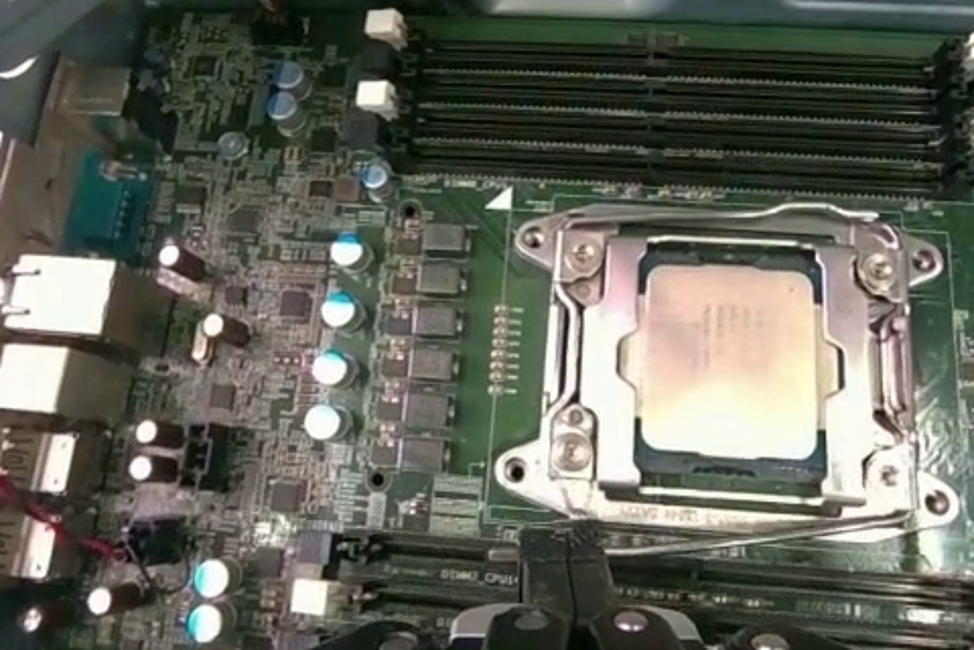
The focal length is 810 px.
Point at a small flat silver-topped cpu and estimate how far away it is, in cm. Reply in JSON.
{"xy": [731, 360], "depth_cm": 18.1}
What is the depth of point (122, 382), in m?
0.192
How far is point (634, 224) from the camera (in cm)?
19.8
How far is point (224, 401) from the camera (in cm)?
19.4
